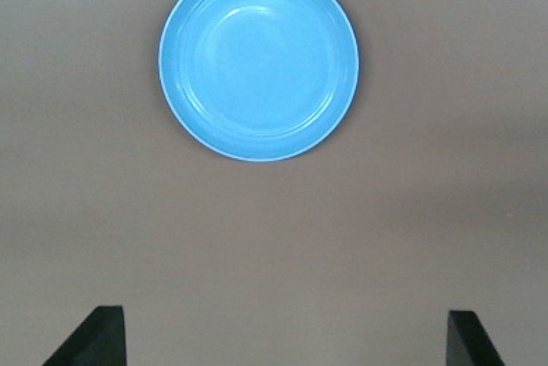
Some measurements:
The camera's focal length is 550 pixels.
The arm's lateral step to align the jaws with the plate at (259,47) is 2.2 in left.
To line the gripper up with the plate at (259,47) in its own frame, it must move 3.5 in up.
